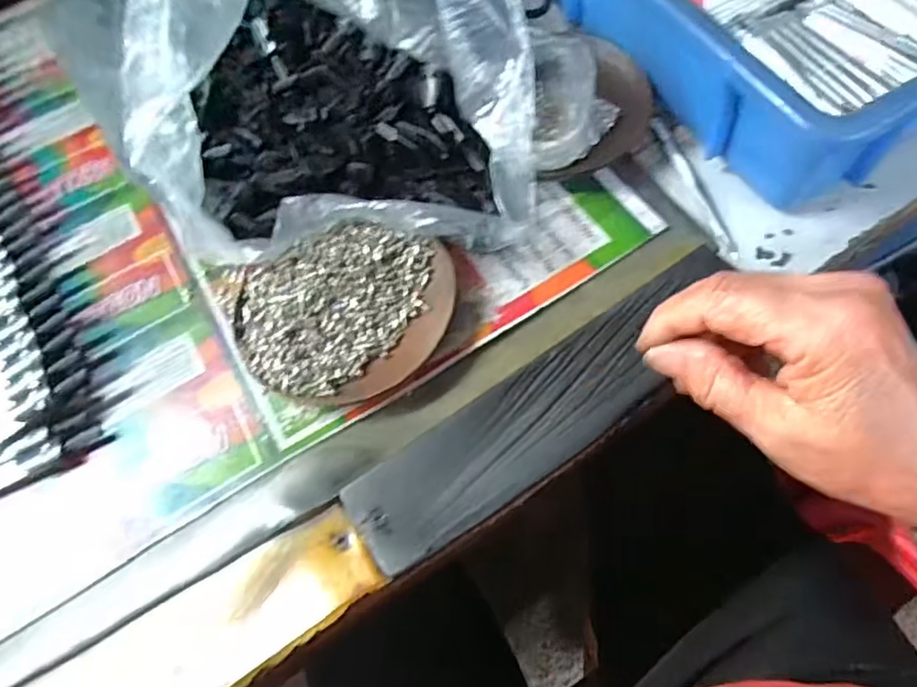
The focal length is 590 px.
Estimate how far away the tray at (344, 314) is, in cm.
30.6
